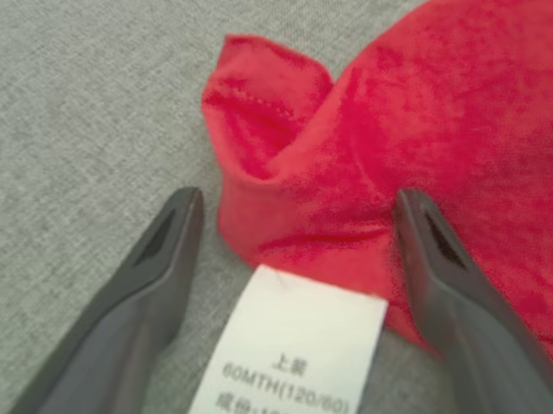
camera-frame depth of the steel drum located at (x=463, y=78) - No steel drum visible.
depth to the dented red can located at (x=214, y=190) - No dented red can visible.
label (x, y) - (x=284, y=375)
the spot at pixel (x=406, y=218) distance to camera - 9.4 cm.
